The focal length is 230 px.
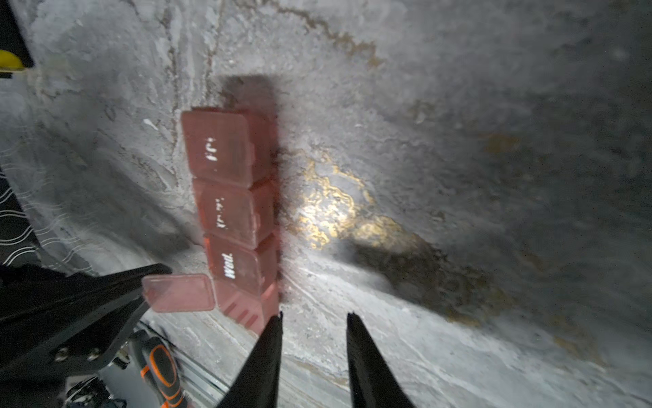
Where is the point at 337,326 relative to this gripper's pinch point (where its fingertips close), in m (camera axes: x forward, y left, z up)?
(0.035, -0.014, -0.017)

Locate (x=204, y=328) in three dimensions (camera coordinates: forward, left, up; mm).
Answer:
(218, 106, -117)

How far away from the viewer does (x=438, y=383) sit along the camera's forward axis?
0.358 ft

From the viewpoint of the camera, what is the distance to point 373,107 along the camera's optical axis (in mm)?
83

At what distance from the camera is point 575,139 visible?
0.062 metres

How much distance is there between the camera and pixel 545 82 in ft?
0.200

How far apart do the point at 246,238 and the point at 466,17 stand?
10.8cm

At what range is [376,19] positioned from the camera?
0.244 feet

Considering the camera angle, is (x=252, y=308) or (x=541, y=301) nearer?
(x=541, y=301)

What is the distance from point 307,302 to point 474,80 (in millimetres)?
124

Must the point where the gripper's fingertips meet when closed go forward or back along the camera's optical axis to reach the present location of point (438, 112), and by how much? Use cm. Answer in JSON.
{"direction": "back", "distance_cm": 2.0}

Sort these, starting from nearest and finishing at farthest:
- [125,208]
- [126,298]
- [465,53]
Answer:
[465,53]
[126,298]
[125,208]

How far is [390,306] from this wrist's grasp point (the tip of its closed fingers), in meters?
0.039

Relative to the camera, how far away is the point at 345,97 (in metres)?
0.087

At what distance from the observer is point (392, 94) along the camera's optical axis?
0.079 meters

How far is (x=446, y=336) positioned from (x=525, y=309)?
32 mm

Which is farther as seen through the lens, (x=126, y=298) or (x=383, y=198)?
(x=126, y=298)

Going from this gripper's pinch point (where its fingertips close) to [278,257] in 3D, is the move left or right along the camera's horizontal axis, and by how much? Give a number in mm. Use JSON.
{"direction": "left", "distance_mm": 20}

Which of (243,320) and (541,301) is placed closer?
(541,301)

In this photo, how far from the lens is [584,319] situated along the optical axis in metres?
0.074

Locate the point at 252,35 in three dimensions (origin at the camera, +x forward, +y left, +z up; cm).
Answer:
(9.7, 2.7, 6.4)

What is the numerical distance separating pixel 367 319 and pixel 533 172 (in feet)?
0.297

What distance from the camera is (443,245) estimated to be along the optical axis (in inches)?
3.44

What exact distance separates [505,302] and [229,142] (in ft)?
0.390

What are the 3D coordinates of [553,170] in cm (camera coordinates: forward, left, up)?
(6.6, -6.9, 0.7)

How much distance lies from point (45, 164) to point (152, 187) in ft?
0.789

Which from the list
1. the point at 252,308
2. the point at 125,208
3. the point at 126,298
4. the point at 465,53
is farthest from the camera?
the point at 125,208
